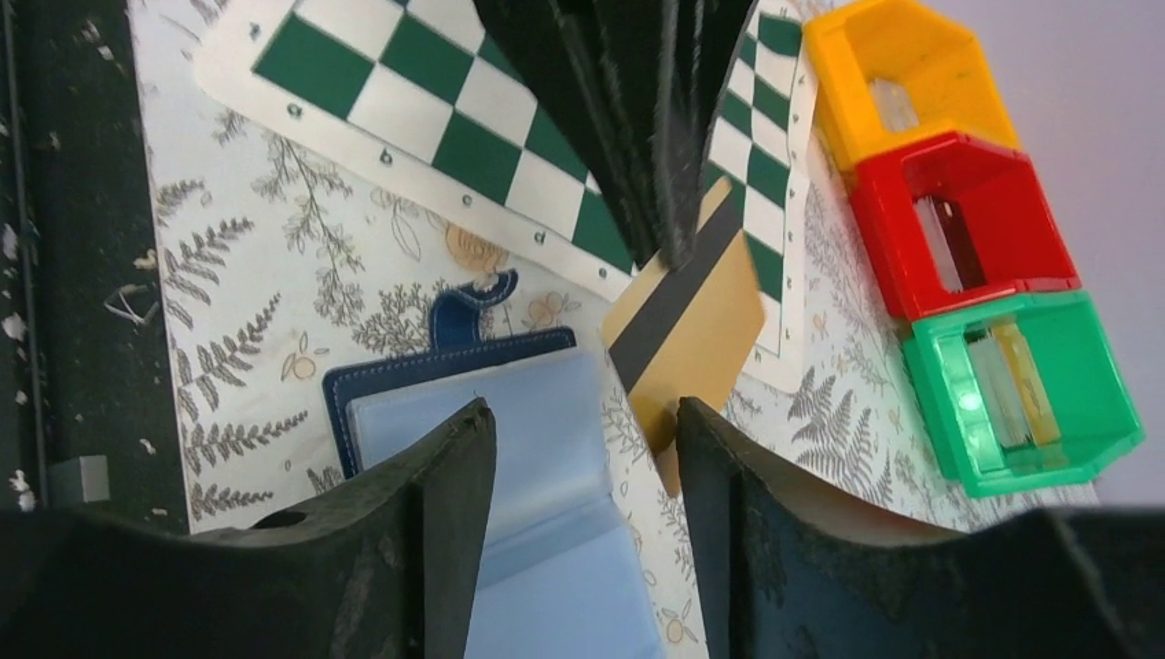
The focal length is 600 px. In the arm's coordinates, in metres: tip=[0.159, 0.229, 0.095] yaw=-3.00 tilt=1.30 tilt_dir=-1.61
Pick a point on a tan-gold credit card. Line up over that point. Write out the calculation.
Tan-gold credit card: at (686, 319)
Spot straight below the gripper: (585, 409)
Gap right in the picture ≈ 0.023 m
Gap up in the picture ≈ 0.024 m
Picture right, in the arm's axes = (cos(yaw), sin(yaw)) = (cos(-3.00), sin(-3.00)) = (-0.990, -0.141)
Picture up, in the arm's axes = (-sin(yaw), cos(yaw)) = (0.141, -0.990)
Move = gap right × picture right + gap up × picture up = 0.023 × (-0.990, -0.141) + 0.024 × (0.141, -0.990) = (-0.019, -0.027) m
Target = tip + move = (0.159, 0.229) + (-0.019, -0.027) = (0.140, 0.202) m
Distance to move = √((-0.019)² + (-0.027)²) = 0.033 m
Lined up before the move (within 0.02 m)? 0.033 ≥ 0.02, so no
